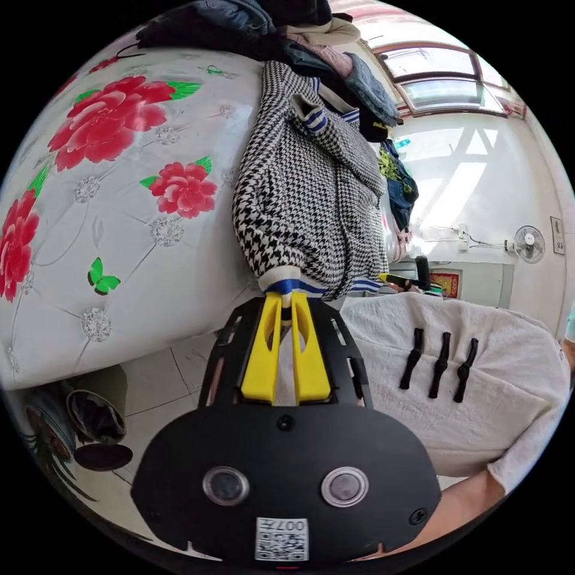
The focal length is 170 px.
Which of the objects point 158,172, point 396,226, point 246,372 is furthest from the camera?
point 396,226

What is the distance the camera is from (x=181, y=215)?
145 mm

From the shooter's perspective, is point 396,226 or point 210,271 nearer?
point 210,271

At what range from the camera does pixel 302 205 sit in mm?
247

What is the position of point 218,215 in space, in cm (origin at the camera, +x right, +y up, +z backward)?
(-8.1, 9.0, -17.3)

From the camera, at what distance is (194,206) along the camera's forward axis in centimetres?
15.3

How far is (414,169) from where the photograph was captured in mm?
1312

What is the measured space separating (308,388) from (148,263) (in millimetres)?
170

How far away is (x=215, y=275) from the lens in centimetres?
17.6

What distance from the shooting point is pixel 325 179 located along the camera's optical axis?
11.23 inches

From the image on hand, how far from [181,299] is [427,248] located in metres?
2.311

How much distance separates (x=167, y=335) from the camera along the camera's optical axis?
0.474 ft

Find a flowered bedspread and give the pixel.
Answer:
[119, 198]

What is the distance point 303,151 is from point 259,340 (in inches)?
13.17

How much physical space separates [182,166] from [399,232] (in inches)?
38.50

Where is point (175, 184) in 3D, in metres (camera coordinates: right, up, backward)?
(-0.124, 0.118, -0.136)

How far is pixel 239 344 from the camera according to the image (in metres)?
0.080

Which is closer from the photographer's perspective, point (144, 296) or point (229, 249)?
point (144, 296)
